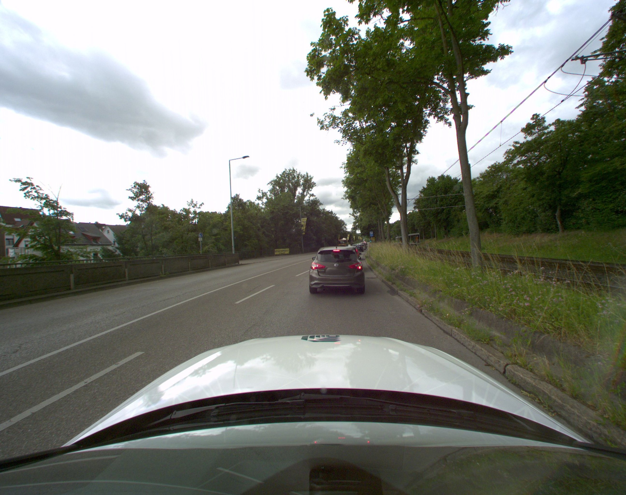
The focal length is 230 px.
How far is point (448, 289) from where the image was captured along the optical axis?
16.5 ft

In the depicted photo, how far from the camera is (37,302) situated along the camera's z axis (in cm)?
692

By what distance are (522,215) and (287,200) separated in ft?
122

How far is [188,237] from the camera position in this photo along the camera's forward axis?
96.0 ft

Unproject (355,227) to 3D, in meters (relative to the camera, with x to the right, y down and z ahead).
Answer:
(11.24, -5.49, 69.86)

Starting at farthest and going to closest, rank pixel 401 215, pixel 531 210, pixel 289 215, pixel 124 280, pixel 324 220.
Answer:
pixel 324 220 > pixel 289 215 > pixel 531 210 > pixel 401 215 > pixel 124 280

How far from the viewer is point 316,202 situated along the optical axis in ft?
213

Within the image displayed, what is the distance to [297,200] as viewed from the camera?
55.9 metres

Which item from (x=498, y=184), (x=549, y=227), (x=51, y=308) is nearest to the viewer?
(x=51, y=308)

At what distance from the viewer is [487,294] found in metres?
3.85

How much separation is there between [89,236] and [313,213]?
161 ft

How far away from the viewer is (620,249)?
41.1 ft

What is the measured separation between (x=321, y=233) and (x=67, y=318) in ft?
188

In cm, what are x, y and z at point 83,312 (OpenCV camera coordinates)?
(-583, 163, 584)

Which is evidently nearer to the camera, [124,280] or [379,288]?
[379,288]

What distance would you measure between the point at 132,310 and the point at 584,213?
27.5 metres

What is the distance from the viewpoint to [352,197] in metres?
25.3

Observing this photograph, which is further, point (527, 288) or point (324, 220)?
point (324, 220)

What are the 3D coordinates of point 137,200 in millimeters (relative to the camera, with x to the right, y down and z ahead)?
(-16310, -4132, 21282)

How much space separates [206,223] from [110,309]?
1076 inches

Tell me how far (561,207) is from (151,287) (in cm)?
2814

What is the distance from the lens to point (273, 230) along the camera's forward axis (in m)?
48.0

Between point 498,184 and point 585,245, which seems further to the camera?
point 498,184
